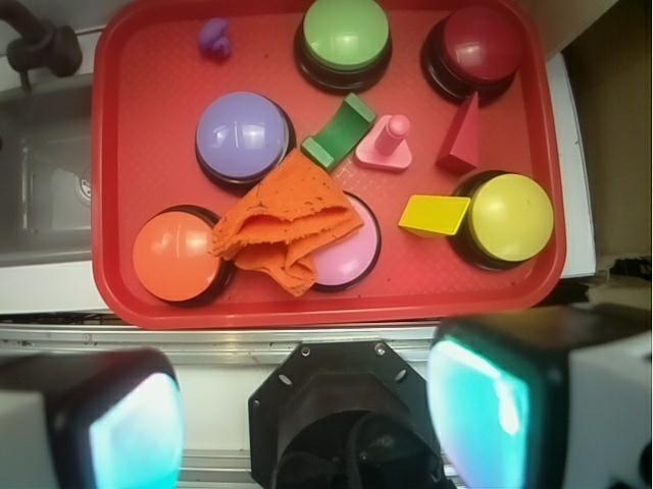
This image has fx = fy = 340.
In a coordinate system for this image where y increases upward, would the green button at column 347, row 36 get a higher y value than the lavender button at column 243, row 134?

yes

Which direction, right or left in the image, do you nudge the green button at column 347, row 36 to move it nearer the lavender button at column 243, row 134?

left

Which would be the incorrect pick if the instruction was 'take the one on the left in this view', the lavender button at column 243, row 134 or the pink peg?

the pink peg

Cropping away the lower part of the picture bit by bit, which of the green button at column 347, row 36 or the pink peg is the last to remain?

the green button

